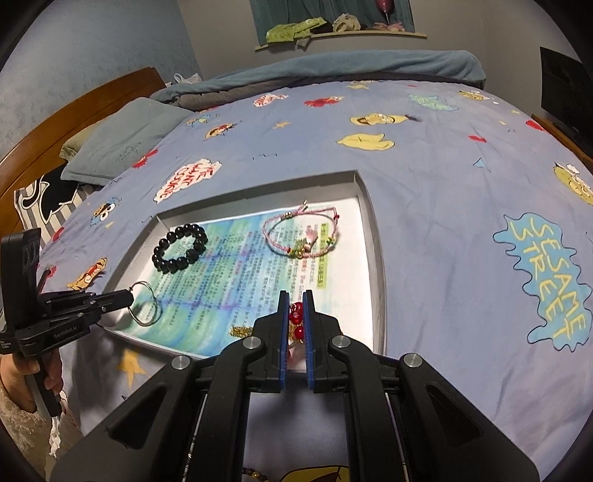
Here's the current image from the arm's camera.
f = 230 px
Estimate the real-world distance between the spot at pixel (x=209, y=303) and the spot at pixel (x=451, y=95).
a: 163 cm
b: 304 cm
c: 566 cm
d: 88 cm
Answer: d: 88 cm
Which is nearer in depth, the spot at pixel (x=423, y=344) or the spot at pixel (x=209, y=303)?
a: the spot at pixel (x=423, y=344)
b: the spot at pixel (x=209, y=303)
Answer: a: the spot at pixel (x=423, y=344)
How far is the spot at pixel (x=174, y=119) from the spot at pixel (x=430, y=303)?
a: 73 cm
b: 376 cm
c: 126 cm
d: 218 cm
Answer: c: 126 cm
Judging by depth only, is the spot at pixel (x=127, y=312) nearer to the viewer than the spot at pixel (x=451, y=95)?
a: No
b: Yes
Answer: b: Yes
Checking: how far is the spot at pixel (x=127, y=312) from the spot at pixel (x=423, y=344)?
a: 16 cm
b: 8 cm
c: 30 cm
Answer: c: 30 cm
